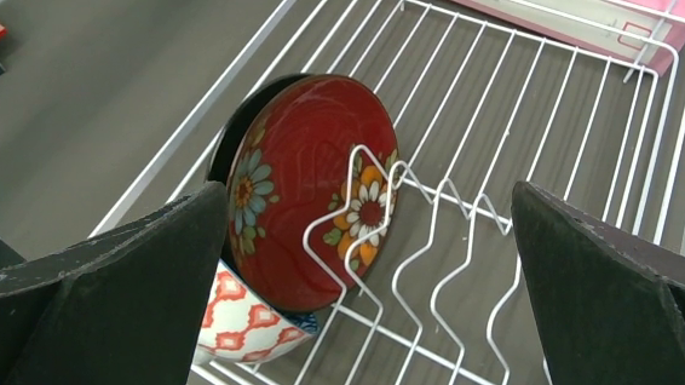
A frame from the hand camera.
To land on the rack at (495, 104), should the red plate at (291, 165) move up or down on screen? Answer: up
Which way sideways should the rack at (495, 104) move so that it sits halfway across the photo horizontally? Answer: left
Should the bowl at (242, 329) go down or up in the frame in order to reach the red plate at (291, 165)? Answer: up
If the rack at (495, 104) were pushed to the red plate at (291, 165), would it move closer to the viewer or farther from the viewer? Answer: closer
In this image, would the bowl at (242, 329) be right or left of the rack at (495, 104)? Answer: left
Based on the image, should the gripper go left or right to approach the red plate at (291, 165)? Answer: left
